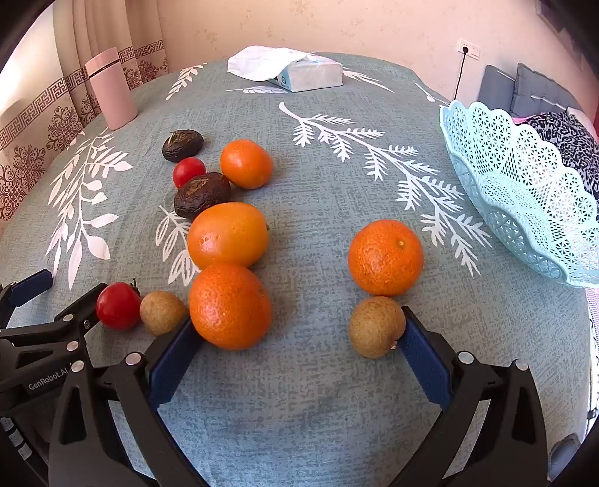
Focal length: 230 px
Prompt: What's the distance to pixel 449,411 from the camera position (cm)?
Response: 4.0

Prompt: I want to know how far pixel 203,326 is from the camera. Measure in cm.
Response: 8.1

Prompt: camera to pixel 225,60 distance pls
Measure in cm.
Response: 37.3

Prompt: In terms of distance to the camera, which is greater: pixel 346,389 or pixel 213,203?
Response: pixel 213,203

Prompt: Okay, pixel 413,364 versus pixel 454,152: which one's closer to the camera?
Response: pixel 413,364

